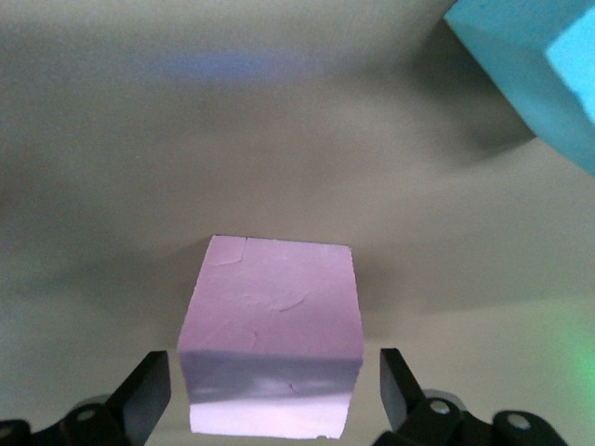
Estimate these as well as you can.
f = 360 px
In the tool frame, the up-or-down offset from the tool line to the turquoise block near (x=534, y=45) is ten centimetres up.
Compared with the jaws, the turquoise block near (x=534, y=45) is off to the right.
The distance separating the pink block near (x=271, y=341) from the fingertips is five centimetres.
